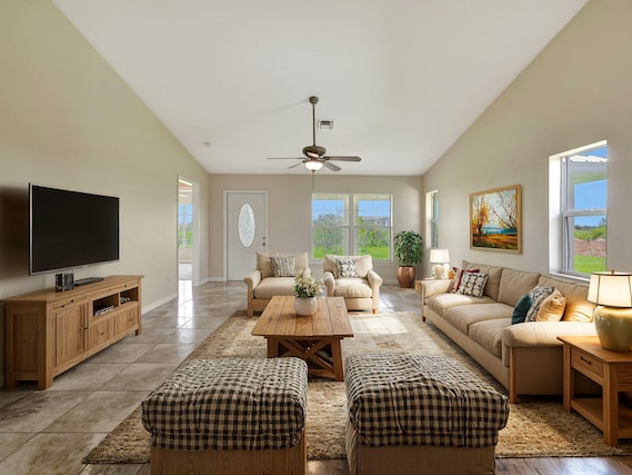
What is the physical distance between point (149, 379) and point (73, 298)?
988 mm

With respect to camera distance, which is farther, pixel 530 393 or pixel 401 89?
pixel 401 89

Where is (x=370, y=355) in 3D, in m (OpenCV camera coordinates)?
(0.36, 0.77, 2.31)

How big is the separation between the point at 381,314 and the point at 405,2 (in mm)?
3895

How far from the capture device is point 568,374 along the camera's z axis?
8.30ft

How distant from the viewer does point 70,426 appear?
2325 mm

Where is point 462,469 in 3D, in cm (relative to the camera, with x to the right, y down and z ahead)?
(73, 116, 176)

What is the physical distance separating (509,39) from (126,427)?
15.6ft

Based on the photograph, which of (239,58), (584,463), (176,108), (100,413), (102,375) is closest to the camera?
(584,463)

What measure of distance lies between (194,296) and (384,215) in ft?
14.8

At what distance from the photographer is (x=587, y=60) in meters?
3.08

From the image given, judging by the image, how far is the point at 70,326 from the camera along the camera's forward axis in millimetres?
3109

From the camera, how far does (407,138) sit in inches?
239

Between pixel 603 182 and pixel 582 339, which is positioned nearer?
pixel 582 339

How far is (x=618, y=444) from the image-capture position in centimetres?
213

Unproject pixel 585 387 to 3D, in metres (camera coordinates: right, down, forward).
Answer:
(2.00, 1.11, 2.61)

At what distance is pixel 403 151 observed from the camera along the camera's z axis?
667 cm

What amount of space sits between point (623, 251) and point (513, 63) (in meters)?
2.39

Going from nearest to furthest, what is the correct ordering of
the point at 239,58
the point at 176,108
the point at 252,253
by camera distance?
the point at 239,58 → the point at 176,108 → the point at 252,253

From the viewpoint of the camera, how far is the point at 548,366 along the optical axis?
8.71 ft

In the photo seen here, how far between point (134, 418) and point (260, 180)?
20.7ft

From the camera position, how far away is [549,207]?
372 centimetres
